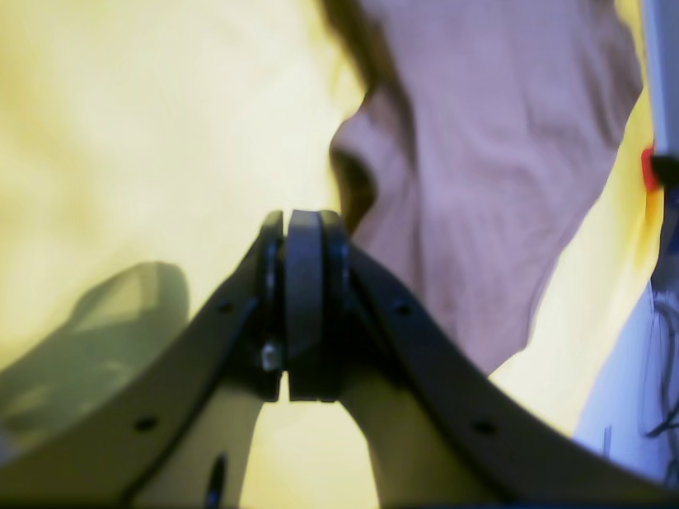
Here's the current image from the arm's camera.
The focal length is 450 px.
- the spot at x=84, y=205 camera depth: 14.0 cm
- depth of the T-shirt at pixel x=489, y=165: 32.1 cm
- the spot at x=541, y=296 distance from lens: 41.1 cm
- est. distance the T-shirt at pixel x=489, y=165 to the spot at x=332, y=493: 23.1 cm
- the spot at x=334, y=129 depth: 21.7 cm
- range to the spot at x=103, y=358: 14.8 cm
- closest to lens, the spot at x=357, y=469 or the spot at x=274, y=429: the spot at x=274, y=429
